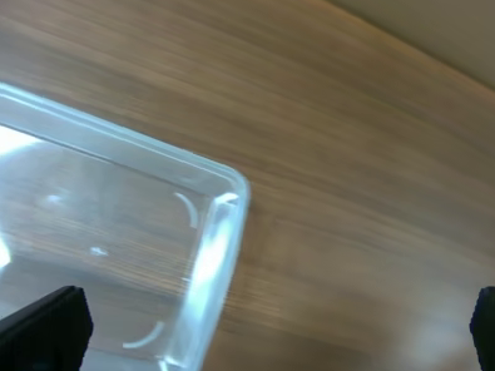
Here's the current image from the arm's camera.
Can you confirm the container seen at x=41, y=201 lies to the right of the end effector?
no

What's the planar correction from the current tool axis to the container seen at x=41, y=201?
8.5 in left and 4.6 in down

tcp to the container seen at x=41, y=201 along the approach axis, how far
9.3 in

